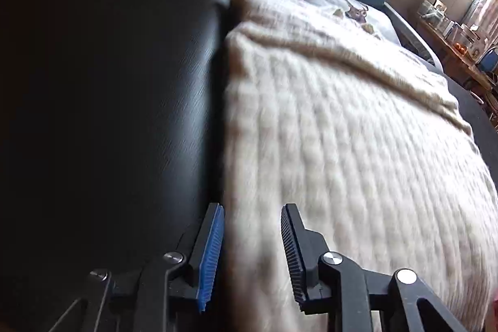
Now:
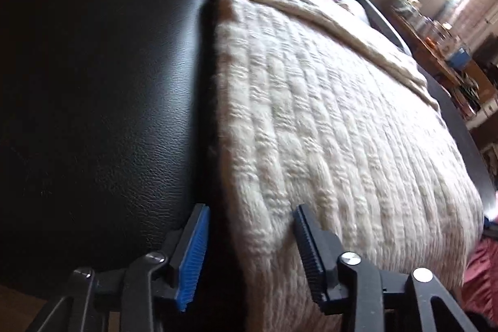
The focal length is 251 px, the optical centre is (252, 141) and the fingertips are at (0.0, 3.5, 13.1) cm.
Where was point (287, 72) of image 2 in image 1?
[301, 136]
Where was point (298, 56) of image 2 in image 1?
[315, 110]
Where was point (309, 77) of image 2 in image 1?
[327, 136]
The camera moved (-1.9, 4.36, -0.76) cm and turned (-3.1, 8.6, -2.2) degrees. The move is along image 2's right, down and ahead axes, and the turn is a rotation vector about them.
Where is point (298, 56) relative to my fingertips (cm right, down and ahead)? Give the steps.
Same point in image 1: (315, 110)
Lens distortion: too large to triangulate
Depth ≈ 21.6 cm
Right of the camera ≈ 4.2 cm
Down from the camera ≈ -7.8 cm
From the fingertips = (right, down, depth) - fingertips = (4.2, -7.8, 21.6) - (0.0, 3.5, 13.1) = (4.2, -11.3, 8.5) cm
Would the fingertips close on that exact spot? no
